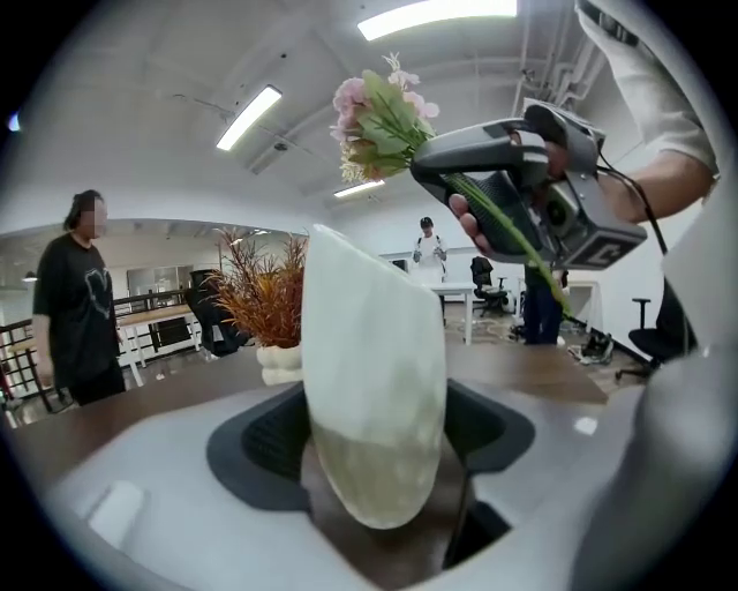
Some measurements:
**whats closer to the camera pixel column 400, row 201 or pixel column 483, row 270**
Pixel column 483, row 270.

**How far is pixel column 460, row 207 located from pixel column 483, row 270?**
3.66 m.

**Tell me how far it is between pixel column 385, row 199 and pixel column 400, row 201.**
0.43 m.

